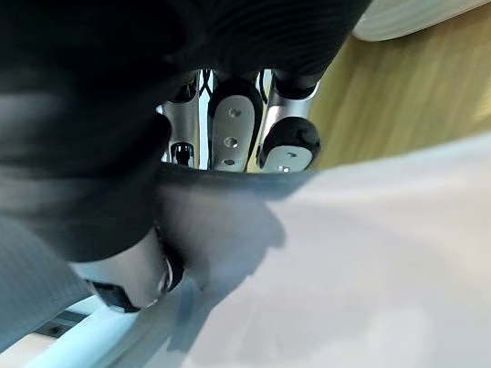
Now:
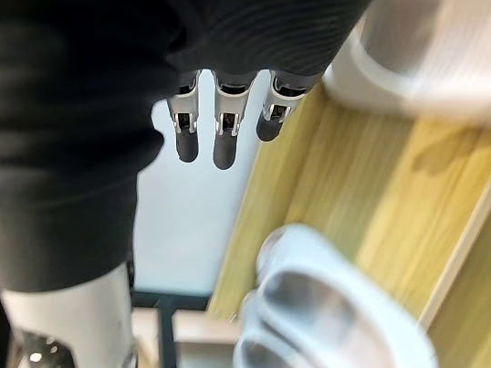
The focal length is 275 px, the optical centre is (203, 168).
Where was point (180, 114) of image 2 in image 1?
moved
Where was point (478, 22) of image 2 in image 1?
out of view
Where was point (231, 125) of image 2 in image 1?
moved
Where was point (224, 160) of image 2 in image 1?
moved
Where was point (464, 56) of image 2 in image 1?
out of view
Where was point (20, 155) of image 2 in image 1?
on the gripper
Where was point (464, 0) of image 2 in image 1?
out of view
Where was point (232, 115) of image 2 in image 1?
moved
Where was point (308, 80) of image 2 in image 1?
on the gripper
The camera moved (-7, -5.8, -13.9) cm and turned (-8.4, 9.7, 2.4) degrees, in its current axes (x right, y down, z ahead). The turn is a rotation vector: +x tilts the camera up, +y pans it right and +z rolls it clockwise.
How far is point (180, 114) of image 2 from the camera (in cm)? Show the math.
Same point in image 1: it moved, so can't triangulate
Depth ≈ 13.3 cm
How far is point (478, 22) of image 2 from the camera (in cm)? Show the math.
Same point in image 1: out of view, so can't triangulate
Depth ≈ 17.8 cm
